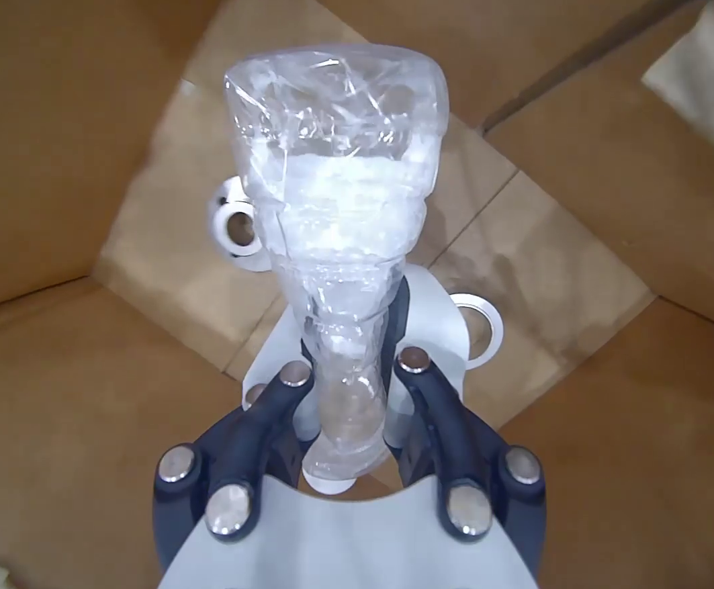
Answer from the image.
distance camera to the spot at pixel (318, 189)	0.072 m.
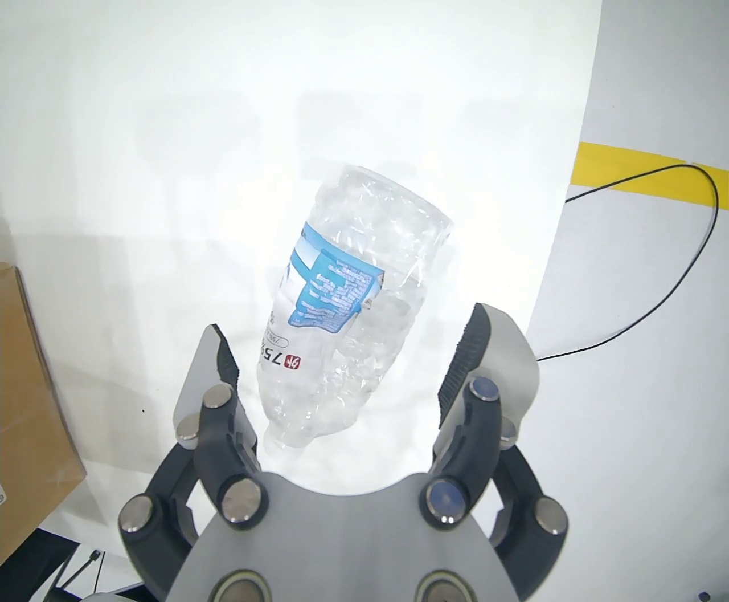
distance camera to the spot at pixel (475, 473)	0.063 m.
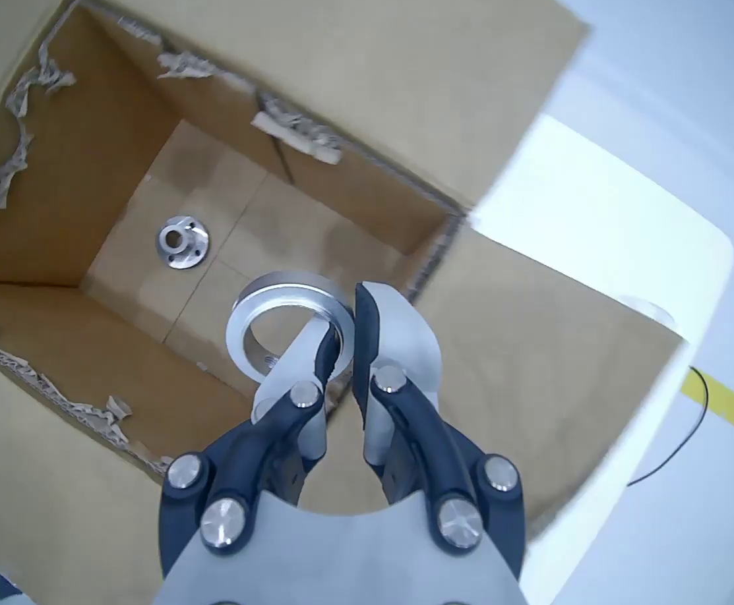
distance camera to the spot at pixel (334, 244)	0.337 m.
